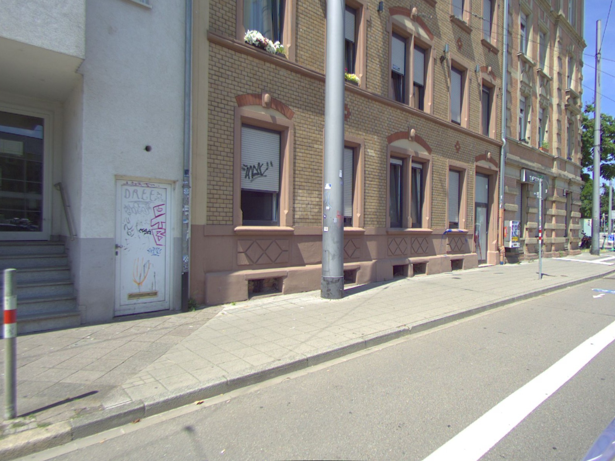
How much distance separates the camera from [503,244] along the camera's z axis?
567 inches

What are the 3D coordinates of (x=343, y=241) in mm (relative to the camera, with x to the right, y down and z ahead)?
(705, 200, 7521)

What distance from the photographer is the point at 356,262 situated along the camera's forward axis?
9.14 metres

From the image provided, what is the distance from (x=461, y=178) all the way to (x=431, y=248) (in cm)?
302

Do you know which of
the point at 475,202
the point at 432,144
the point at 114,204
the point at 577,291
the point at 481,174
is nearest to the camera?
the point at 114,204

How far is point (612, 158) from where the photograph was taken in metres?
28.6

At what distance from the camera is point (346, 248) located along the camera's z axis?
8980 mm

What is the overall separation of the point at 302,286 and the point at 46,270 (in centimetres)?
442

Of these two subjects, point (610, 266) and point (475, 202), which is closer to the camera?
point (475, 202)

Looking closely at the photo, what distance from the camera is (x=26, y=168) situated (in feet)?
22.1

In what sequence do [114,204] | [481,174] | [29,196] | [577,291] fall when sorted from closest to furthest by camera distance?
[114,204] → [29,196] → [577,291] → [481,174]

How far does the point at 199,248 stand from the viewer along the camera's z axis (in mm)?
6659

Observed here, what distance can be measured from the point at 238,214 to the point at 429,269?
5998 millimetres

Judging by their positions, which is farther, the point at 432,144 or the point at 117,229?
the point at 432,144

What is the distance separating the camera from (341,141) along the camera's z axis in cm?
749

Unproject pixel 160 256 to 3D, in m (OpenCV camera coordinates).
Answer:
(-2.43, 0.40, 6.42)

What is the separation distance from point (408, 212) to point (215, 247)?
232 inches

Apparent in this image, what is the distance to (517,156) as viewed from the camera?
1527 centimetres

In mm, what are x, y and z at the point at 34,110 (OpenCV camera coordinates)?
(-4712, -2003, 6762)

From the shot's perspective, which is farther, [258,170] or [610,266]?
[610,266]

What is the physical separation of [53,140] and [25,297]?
2884 millimetres

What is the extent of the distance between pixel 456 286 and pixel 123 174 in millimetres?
7438

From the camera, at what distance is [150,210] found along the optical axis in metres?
6.30
